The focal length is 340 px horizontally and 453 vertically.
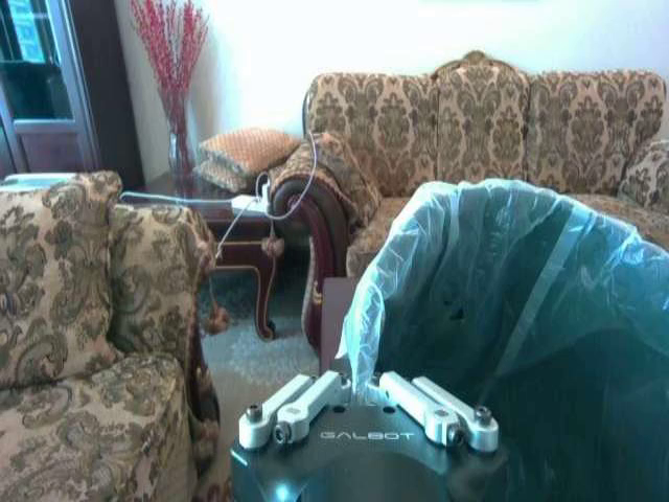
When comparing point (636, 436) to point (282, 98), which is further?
point (282, 98)

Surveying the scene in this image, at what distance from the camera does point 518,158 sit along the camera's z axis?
1.918 meters

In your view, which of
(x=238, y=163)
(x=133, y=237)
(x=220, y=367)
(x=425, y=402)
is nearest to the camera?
(x=425, y=402)

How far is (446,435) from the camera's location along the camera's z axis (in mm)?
122

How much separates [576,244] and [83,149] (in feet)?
7.301

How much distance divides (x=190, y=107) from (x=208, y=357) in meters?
1.263

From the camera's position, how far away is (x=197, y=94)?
2.107m

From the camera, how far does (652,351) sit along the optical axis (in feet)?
0.701

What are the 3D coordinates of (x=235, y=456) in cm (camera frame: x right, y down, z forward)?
(-3.9, 5.6, 12.6)

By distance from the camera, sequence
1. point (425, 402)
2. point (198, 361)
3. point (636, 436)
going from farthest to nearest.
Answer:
point (198, 361)
point (636, 436)
point (425, 402)

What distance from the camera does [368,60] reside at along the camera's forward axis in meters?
2.067

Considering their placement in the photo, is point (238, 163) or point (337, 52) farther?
point (337, 52)

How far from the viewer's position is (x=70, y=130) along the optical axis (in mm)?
1768

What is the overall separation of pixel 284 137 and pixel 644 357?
6.058 ft

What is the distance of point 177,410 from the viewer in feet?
2.624

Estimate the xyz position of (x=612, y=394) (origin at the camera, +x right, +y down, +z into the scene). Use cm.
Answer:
(18.9, 7.3, 23.7)

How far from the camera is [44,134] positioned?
177.4cm

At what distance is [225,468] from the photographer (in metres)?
1.100

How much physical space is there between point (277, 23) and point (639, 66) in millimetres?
2201

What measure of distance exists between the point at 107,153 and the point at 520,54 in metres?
2.444

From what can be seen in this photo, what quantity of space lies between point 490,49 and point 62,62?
2.339 meters

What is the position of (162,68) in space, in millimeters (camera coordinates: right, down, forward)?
(-993, -777, 1871)

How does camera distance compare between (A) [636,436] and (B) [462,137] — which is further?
(B) [462,137]
